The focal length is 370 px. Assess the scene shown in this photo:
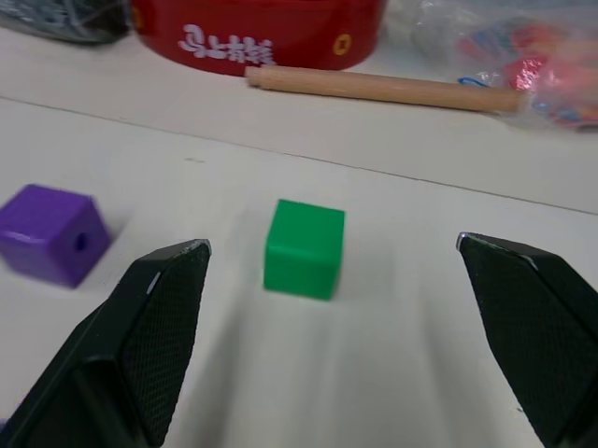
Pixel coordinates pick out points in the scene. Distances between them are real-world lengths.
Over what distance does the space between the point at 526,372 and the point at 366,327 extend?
0.084 m

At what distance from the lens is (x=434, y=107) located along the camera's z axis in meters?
0.303

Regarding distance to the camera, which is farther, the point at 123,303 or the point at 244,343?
the point at 244,343

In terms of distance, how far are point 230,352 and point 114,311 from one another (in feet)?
0.284

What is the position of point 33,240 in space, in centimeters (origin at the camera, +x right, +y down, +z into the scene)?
(-9.7, 0.7, 13.2)

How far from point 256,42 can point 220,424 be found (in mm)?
271

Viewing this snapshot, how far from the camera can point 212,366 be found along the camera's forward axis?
0.451 ft

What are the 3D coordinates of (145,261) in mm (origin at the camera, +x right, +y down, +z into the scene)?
(-32, 8, 76)

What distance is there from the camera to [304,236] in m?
0.146

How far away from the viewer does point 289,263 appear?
145 mm

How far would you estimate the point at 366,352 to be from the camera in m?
0.146

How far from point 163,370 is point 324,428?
0.258ft

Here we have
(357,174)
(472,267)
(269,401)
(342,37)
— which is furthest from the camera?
(342,37)

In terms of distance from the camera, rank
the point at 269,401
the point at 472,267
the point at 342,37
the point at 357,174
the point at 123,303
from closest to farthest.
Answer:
the point at 123,303 → the point at 472,267 → the point at 269,401 → the point at 357,174 → the point at 342,37

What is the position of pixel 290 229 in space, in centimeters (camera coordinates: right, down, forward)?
(-0.3, 0.3, 14.8)

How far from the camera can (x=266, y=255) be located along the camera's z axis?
143 mm

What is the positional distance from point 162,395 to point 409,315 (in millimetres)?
117

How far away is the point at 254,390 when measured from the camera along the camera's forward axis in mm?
133

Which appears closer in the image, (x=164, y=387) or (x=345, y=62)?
(x=164, y=387)

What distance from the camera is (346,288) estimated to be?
0.167 metres

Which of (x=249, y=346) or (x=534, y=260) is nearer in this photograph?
(x=534, y=260)

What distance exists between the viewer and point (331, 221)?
0.503ft

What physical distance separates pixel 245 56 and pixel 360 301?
23.1 centimetres
